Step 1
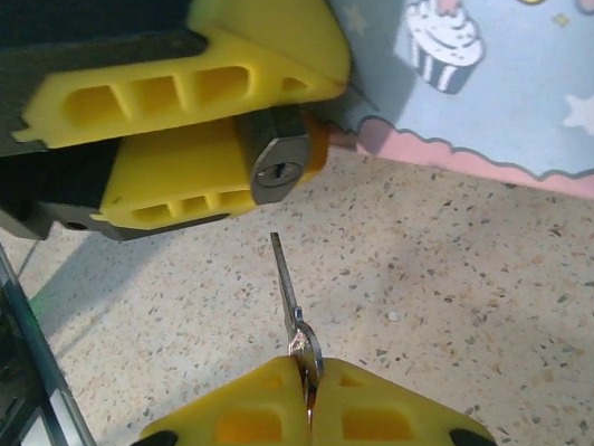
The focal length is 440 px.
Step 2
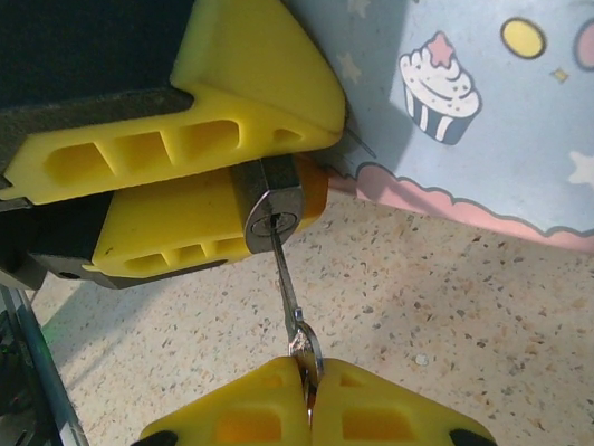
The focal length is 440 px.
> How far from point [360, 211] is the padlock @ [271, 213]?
The padlock @ [271, 213] and point [360, 211] sit about 0.109 m from each other.
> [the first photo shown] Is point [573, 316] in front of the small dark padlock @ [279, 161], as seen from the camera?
no
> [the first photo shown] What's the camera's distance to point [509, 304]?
From where the picture was taken, point [509, 304] is about 0.134 m away.
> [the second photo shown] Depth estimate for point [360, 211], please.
The camera sees point [360, 211] at a depth of 0.200 m.
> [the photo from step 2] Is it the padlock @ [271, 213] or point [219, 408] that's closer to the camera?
Between the padlock @ [271, 213] and point [219, 408], the lens is nearest to point [219, 408].
